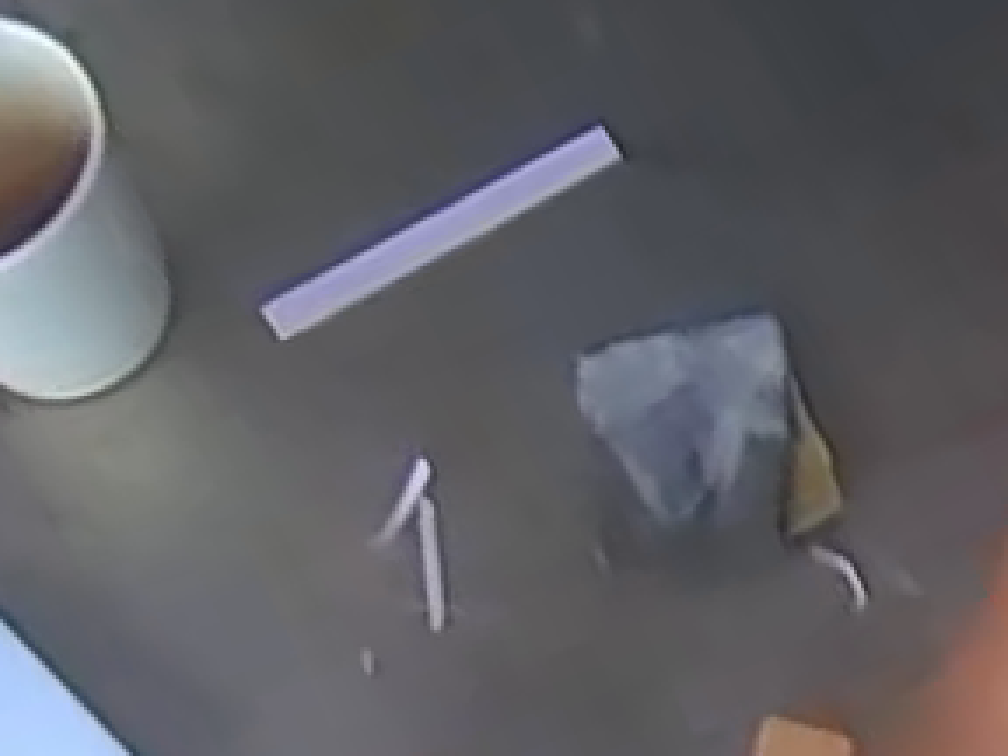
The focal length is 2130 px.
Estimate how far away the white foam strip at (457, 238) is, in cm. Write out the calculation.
Endpoints: (269, 327), (615, 142)
Real size: about 11.0 cm
Apparent size = sqrt((615 - 269)^2 + (327 - 142)^2) = 392 px
Distance = focal length * real size / apparent size = 2130 * 11.0 / 392 = 59.8 cm
